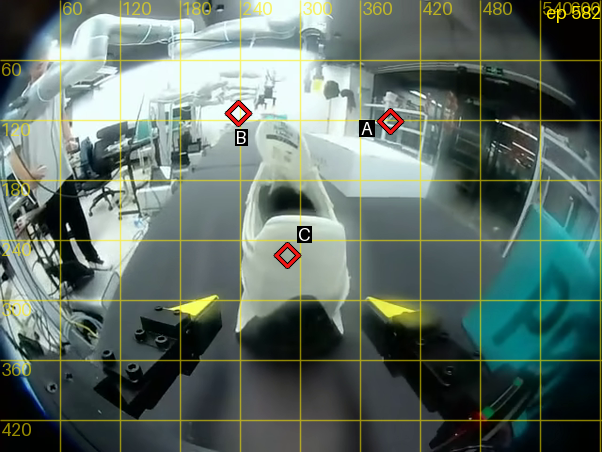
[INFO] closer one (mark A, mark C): Mark C.
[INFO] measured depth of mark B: 360.2 centimetres.
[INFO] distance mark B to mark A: 328.5 centimetres.
